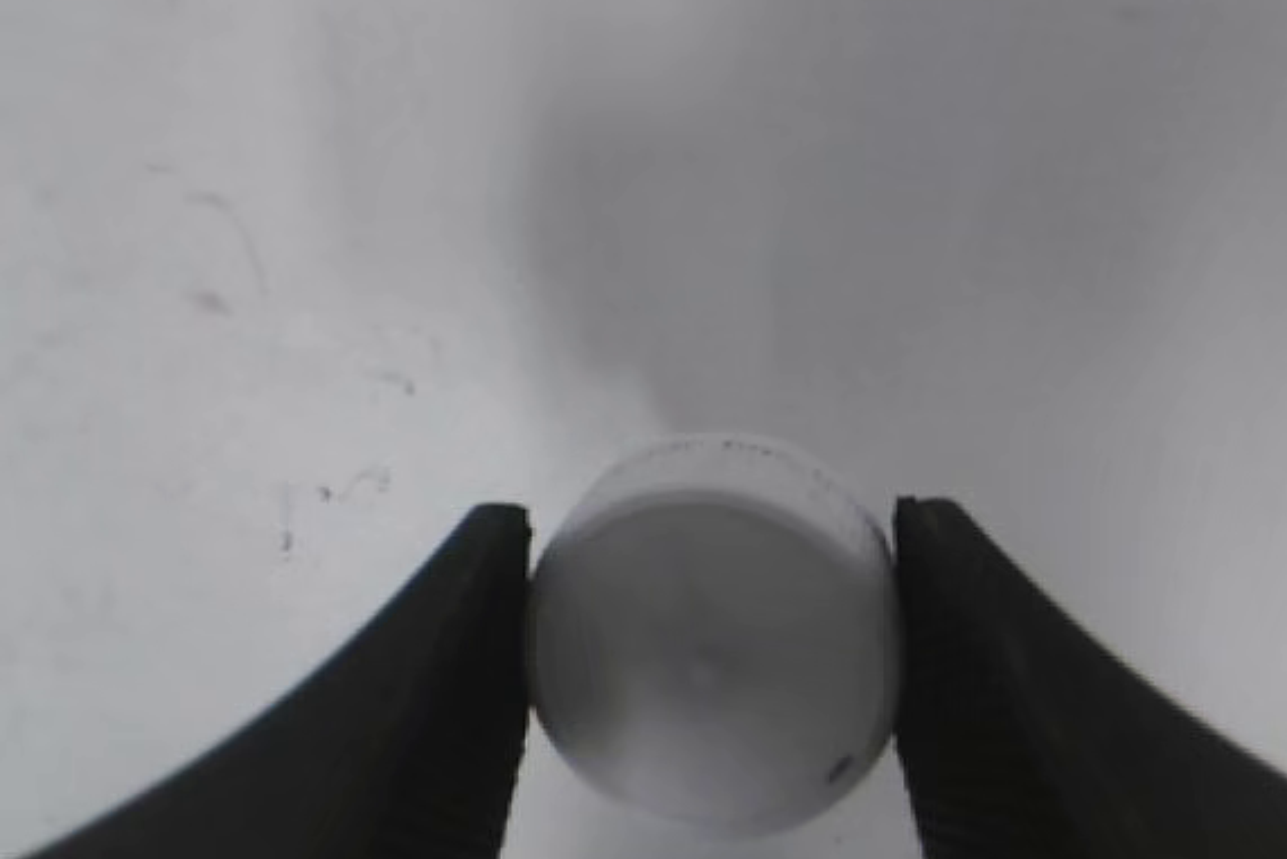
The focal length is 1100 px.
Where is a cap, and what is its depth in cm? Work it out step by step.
Position in the image: (713, 630)
Endpoints: (713, 436), (713, 830)
Apparent size = 830 - 436 = 394 px
Actual size ≈ 4.0 cm
Distance = focal length · actual size / apparent size = 1100 · 4.0 / 394 = 11.2 cm
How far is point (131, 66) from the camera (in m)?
0.149
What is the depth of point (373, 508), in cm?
16.7
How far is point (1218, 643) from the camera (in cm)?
16.5
